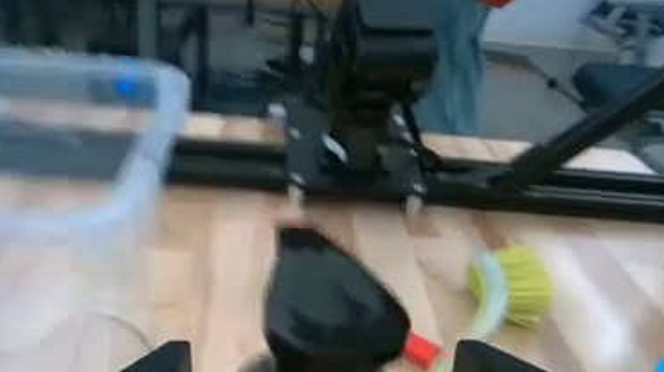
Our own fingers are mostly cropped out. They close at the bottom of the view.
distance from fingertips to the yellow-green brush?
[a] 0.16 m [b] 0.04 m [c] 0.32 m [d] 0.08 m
c
